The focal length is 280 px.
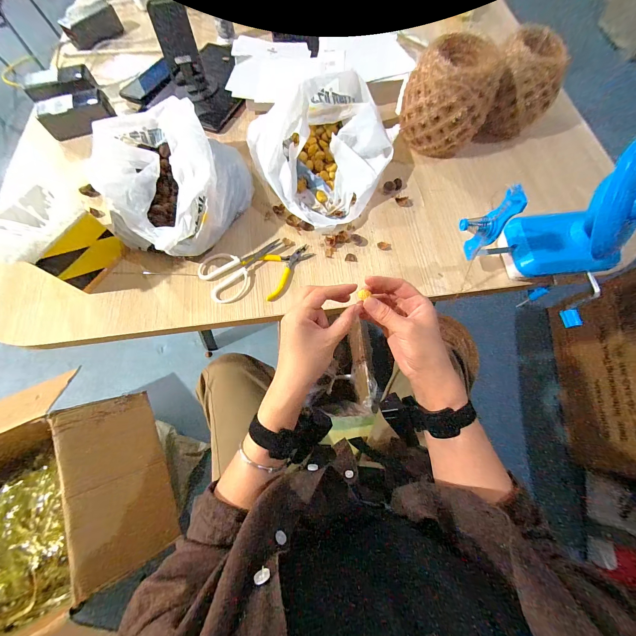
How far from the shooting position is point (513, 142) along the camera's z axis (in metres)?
0.548

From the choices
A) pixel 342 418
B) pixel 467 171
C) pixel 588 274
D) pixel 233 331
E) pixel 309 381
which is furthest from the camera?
pixel 233 331

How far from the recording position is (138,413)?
0.819 meters

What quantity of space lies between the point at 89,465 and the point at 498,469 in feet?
2.893

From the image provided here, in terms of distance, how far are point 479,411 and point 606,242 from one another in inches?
16.25

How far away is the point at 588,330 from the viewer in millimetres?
994

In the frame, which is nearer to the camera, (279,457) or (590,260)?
(279,457)

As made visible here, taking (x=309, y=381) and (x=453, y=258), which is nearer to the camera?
(x=309, y=381)

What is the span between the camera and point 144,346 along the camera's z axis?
1.231 metres

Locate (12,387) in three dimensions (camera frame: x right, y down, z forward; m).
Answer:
(-1.400, 0.319, 1.263)

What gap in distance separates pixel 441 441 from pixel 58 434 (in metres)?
0.886

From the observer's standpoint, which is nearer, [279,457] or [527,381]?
[279,457]

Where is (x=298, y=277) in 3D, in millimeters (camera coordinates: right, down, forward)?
(-32, -67, 459)

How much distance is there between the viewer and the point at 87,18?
2.306ft

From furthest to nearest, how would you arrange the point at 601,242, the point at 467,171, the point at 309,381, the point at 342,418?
the point at 342,418 → the point at 467,171 → the point at 601,242 → the point at 309,381

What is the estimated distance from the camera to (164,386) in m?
1.191

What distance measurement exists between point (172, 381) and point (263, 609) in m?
1.171

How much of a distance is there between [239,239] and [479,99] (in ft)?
1.503

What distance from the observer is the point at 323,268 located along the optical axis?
18.44 inches

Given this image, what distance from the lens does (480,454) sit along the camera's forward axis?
1.066ft

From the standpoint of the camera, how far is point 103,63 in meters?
0.680

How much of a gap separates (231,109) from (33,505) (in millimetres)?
1206

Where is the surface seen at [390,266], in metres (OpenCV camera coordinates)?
(0.122, -0.087, 0.465)
